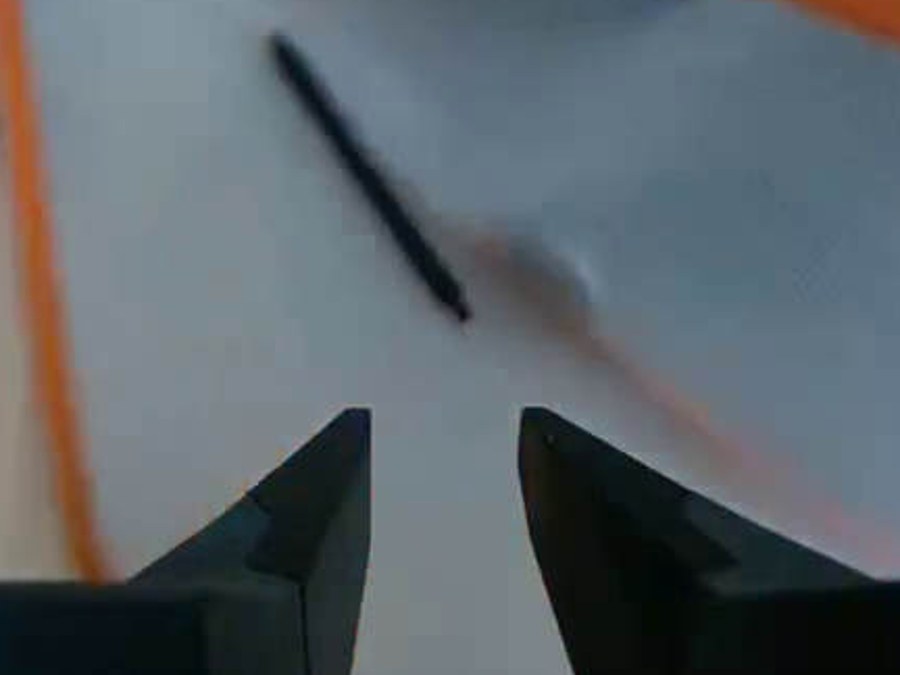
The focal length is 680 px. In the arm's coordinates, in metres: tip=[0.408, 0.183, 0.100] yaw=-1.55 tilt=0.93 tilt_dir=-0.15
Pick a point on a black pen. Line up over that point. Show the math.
Black pen: pixel (288, 61)
Going straight down, the gripper lands at: (332, 565)
Gap right in the picture ≈ -0.029 m
Gap up in the picture ≈ 0.201 m
Picture right, in the arm's axes = (cos(yaw), sin(yaw)) = (cos(-1.55), sin(-1.55)) = (0.021, -1.000)
Picture up, in the arm's axes = (-sin(yaw), cos(yaw)) = (1.000, 0.021)
Move = gap right · picture right + gap up · picture up = -0.029 · (0.021, -1.000) + 0.201 · (1.000, 0.021) = (0.200, 0.033) m
Goal = tip + move = (0.408, 0.183) + (0.200, 0.033) = (0.608, 0.216) m
Distance to move = √(0.200² + 0.033²) = 0.203 m
Lined up before the move (within 0.02 m)? 0.203 ≥ 0.02, so no
